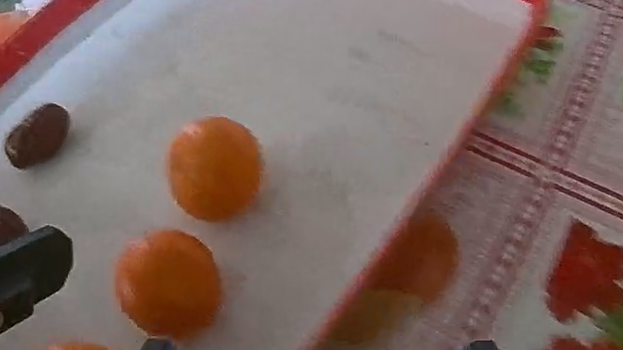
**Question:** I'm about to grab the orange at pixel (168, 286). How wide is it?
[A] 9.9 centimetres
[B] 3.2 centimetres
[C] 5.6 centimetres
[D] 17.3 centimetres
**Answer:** B

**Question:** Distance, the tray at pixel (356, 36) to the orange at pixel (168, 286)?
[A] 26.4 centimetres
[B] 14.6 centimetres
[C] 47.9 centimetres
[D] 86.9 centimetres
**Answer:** B

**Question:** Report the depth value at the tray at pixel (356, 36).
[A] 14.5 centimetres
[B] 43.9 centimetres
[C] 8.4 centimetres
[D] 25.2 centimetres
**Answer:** D

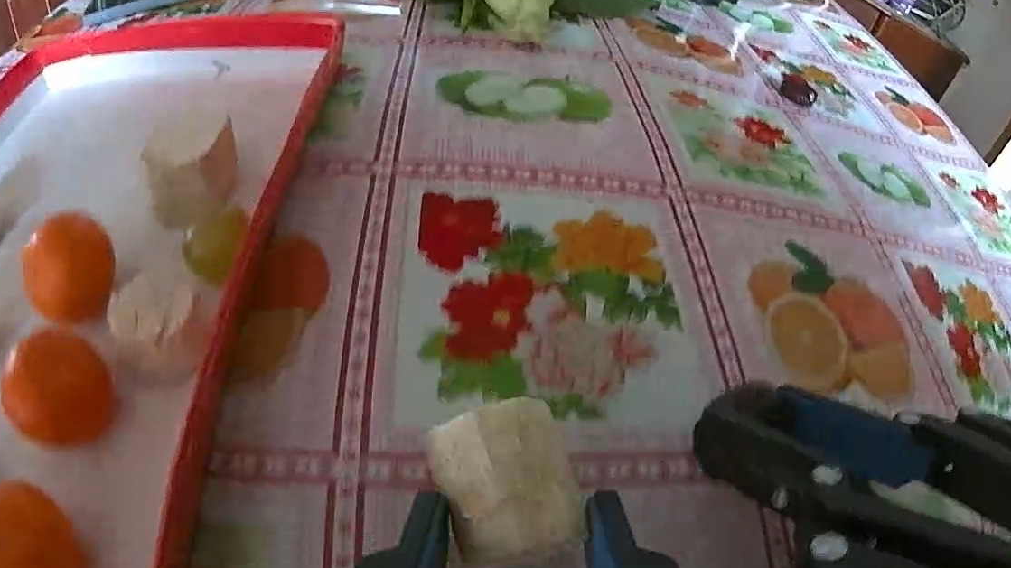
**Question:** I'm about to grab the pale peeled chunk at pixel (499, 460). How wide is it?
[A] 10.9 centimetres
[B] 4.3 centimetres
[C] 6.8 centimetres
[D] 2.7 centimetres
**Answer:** D

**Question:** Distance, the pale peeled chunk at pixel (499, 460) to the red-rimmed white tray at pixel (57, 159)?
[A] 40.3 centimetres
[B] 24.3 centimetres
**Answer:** B

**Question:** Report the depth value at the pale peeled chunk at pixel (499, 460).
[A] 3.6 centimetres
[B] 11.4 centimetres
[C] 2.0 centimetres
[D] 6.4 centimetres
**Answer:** B

